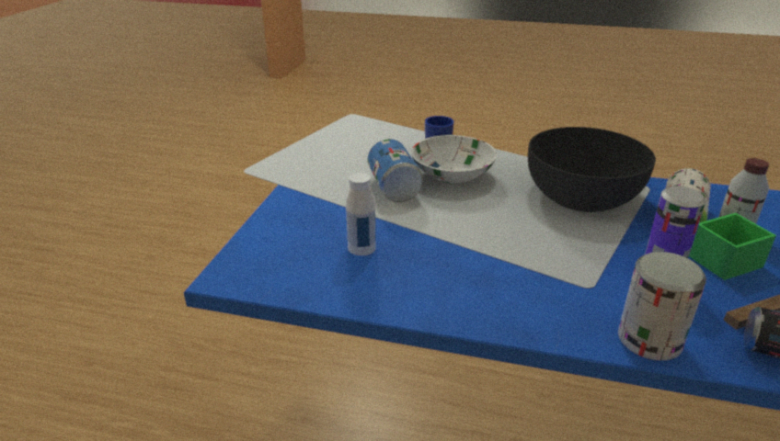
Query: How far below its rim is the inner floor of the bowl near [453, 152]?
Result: Roughly 4.1 centimeters
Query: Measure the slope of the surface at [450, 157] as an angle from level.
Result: Roughly 37 deg
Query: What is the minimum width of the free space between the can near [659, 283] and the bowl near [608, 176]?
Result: Roughly 22.7 centimeters
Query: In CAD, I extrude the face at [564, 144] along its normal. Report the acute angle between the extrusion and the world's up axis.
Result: Roughly 77 deg
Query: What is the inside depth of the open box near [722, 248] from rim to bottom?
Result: Roughly 5.1 centimeters
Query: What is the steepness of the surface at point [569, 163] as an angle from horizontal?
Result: Roughly 49 deg
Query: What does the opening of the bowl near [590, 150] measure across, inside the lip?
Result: Roughly 19.6 centimeters
